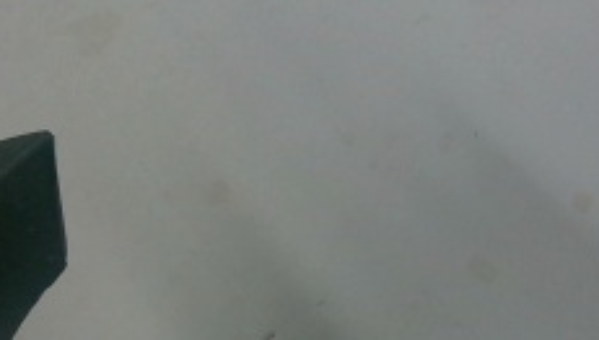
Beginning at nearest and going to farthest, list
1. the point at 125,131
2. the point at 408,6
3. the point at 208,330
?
the point at 208,330 < the point at 125,131 < the point at 408,6

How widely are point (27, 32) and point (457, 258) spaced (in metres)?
0.185

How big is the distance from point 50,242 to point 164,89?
12.9 centimetres

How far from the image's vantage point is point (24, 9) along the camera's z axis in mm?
227

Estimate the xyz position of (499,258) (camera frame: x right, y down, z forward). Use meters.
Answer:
(0.063, 0.027, 0.183)

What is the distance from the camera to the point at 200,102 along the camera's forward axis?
20.7 cm

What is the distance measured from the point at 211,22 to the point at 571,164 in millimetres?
144

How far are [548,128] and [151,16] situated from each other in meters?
0.158

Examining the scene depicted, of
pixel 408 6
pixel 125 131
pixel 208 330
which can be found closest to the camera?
pixel 208 330

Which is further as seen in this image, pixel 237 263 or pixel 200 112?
pixel 200 112

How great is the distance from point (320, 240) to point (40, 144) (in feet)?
0.378

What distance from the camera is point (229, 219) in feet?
0.619

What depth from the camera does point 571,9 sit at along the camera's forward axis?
0.732ft

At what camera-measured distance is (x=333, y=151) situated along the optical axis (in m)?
0.198

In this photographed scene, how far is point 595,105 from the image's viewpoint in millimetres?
205

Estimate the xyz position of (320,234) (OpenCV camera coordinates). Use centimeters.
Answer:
(0.7, 2.1, 18.6)

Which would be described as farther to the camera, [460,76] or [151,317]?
[460,76]

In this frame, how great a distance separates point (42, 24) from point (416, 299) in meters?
0.178

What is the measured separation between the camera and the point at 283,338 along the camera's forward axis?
17.3cm

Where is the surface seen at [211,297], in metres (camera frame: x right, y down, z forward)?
(-0.027, 0.039, 0.179)

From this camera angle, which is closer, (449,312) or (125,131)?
(449,312)

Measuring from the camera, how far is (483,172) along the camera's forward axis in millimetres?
195

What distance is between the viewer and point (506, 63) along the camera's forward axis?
0.698 ft
